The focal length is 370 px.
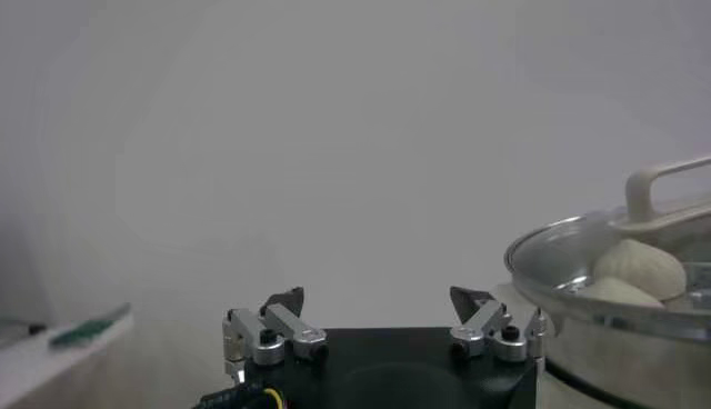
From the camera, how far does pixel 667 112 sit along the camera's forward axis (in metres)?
0.578

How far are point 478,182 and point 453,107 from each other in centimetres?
12.8

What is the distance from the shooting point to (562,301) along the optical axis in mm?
251

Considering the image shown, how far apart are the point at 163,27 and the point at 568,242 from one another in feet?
2.162

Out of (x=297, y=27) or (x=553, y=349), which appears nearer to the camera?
(x=553, y=349)

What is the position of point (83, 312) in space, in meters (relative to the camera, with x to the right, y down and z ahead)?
(-0.484, 0.184, 0.635)

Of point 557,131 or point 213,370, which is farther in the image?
point 213,370

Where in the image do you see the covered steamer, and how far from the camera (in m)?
(623, 289), 0.300 m

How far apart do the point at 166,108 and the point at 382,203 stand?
0.389 metres

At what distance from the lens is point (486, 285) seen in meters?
0.613

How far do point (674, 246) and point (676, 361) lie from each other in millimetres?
257

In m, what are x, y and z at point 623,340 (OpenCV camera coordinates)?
(0.160, 0.080, 0.218)

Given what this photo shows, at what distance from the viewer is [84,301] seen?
633 millimetres

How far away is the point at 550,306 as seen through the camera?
0.863 ft

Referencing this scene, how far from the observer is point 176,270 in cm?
62.3

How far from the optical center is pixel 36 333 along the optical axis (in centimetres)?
53.2

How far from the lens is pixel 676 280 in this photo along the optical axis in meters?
0.344

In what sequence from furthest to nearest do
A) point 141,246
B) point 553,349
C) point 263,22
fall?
point 141,246 > point 263,22 > point 553,349
